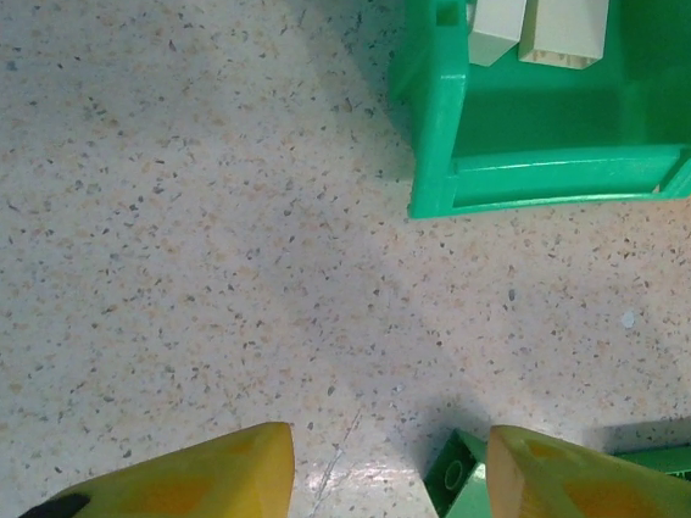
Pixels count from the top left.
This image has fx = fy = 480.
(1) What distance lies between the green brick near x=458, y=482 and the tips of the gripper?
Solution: 128 mm.
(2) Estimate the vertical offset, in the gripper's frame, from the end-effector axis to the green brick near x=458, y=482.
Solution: 100 mm down.
